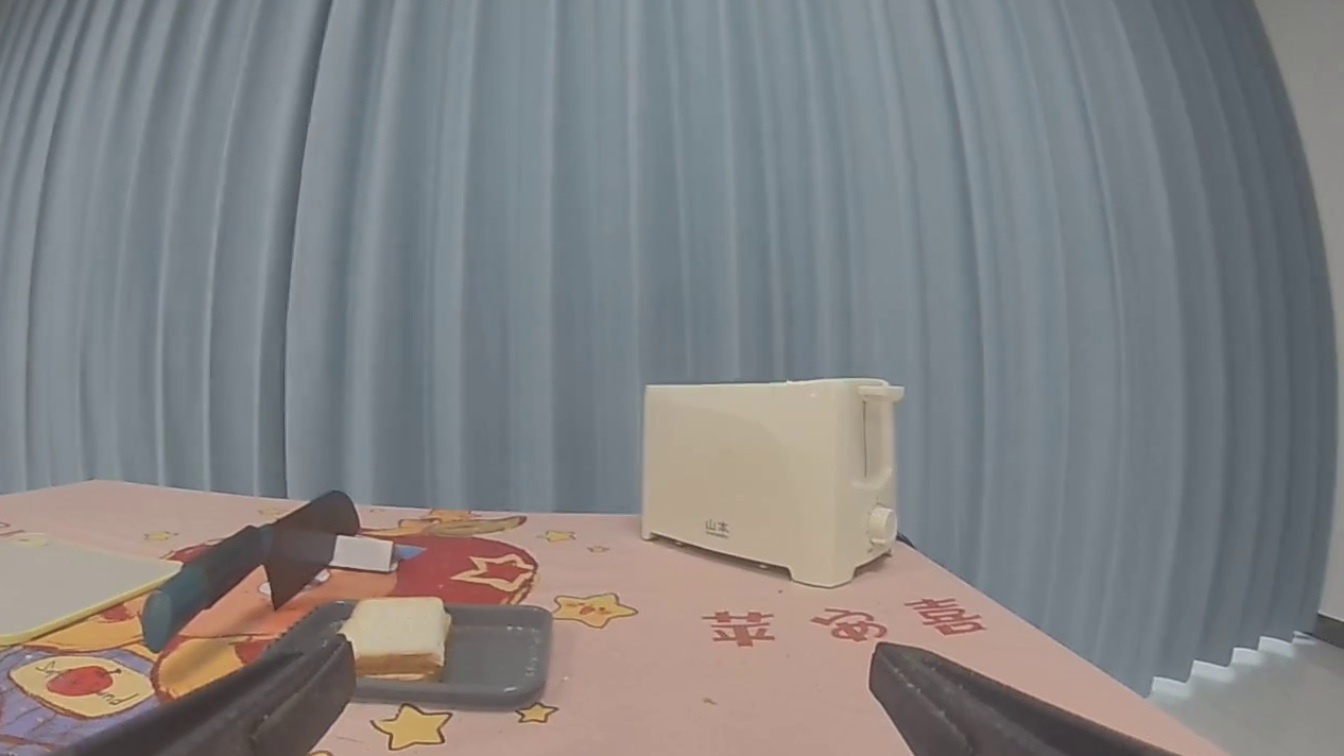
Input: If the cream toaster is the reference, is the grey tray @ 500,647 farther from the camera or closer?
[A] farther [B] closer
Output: [B] closer
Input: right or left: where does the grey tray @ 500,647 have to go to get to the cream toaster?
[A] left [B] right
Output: [B] right
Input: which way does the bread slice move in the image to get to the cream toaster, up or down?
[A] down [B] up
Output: [B] up
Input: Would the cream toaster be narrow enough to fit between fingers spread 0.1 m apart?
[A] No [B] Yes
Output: [A] No
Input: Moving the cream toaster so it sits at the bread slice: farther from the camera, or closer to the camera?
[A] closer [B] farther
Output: [A] closer
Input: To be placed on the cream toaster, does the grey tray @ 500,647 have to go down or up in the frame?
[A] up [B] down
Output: [A] up
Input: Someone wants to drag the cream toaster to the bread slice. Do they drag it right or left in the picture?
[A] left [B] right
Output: [A] left
